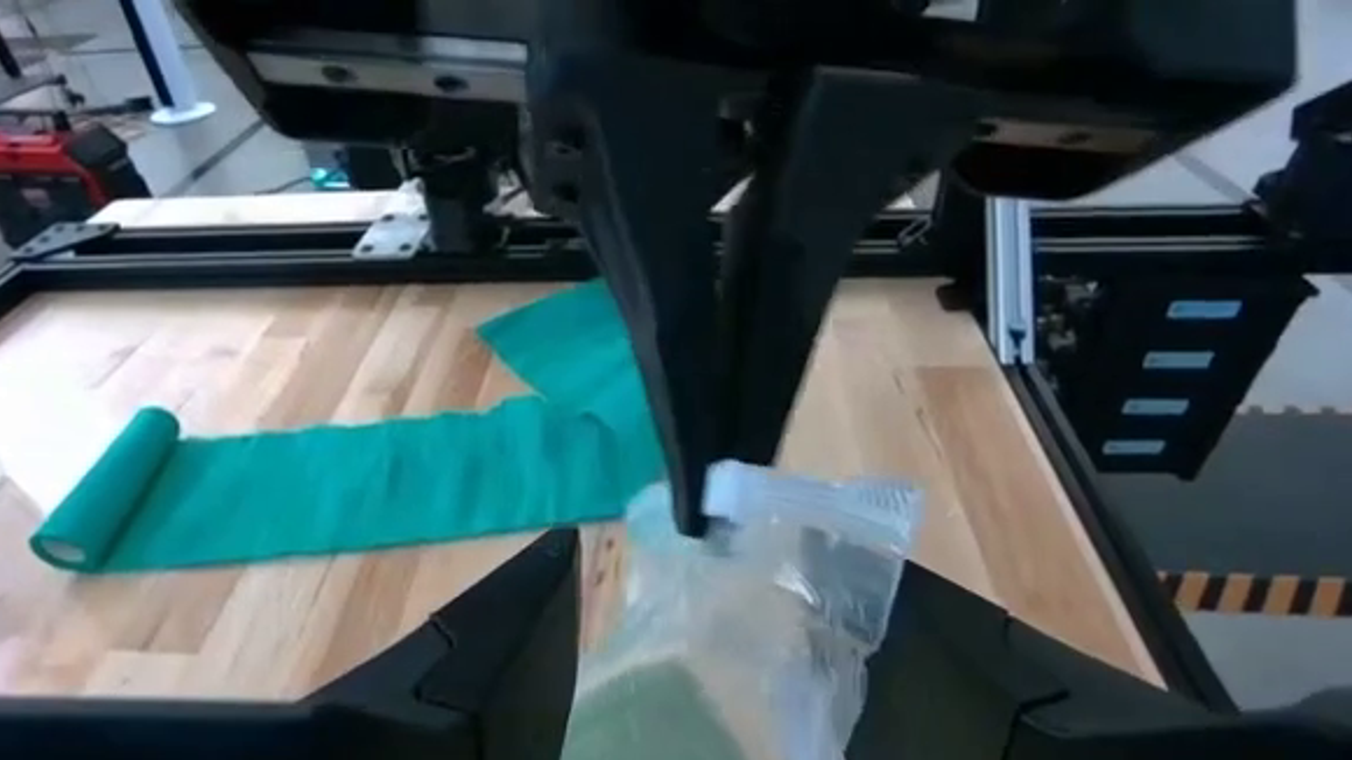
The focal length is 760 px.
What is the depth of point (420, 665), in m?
0.064
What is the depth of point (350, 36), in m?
0.128
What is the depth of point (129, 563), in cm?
37.6
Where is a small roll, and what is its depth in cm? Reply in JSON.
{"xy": [73, 539], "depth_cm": 36.2}
